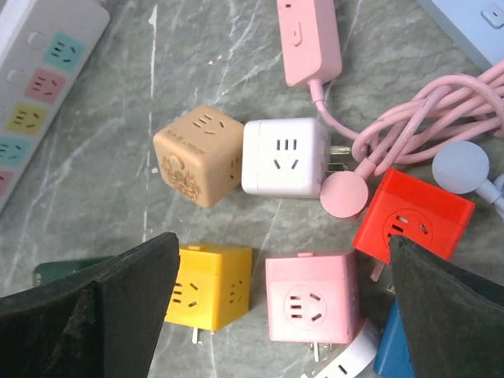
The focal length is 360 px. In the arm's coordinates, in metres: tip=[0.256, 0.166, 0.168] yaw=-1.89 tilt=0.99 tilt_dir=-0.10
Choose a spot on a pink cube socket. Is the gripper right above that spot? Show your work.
Pink cube socket: at (312, 277)
Spot straight below the gripper: (351, 233)
Gap right in the image ≈ -0.017 m
Gap up in the image ≈ -0.029 m
Image right, in the arm's axes = (cos(yaw), sin(yaw)) = (cos(-1.89), sin(-1.89)) = (-0.314, -0.949)
Image up, in the arm's axes = (-sin(yaw), cos(yaw)) = (0.949, -0.314)
Move = gap right · image right + gap up · image up = -0.017 · (-0.314, -0.949) + (-0.029) · (0.949, -0.314) = (-0.022, 0.025) m
New position = tip + move = (0.256, 0.166) + (-0.022, 0.025) = (0.234, 0.191) m
Length of the move = √((-0.022)² + 0.025²) = 0.033 m
Lined up (within 0.02 m)? 0.033 ≥ 0.02, so no
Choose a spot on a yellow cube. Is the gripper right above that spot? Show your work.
Yellow cube: at (208, 303)
Spot straight below the gripper: (351, 233)
Gap right in the image ≈ -0.098 m
Gap up in the image ≈ -0.051 m
Image right, in the arm's axes = (cos(yaw), sin(yaw)) = (cos(-1.89), sin(-1.89)) = (-0.314, -0.949)
Image up, in the arm's axes = (-sin(yaw), cos(yaw)) = (0.949, -0.314)
Move = gap right · image right + gap up · image up = -0.098 · (-0.314, -0.949) + (-0.051) · (0.949, -0.314) = (-0.018, 0.109) m
New position = tip + move = (0.256, 0.166) + (-0.018, 0.109) = (0.238, 0.275) m
Length of the move = √((-0.018)² + 0.109²) = 0.110 m
Lined up (within 0.02 m)? 0.110 ≥ 0.02, so no
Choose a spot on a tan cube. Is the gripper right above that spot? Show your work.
Tan cube: at (199, 141)
Spot straight below the gripper: (351, 233)
Gap right in the image ≈ -0.102 m
Gap up in the image ≈ 0.070 m
Image right, in the arm's axes = (cos(yaw), sin(yaw)) = (cos(-1.89), sin(-1.89)) = (-0.314, -0.949)
Image up, in the arm's axes = (-sin(yaw), cos(yaw)) = (0.949, -0.314)
Move = gap right · image right + gap up · image up = -0.102 · (-0.314, -0.949) + 0.070 · (0.949, -0.314) = (0.098, 0.075) m
New position = tip + move = (0.256, 0.166) + (0.098, 0.075) = (0.354, 0.241) m
Length of the move = √(0.098² + 0.075²) = 0.123 m
Lined up (within 0.02 m)? 0.123 ≥ 0.02, so no
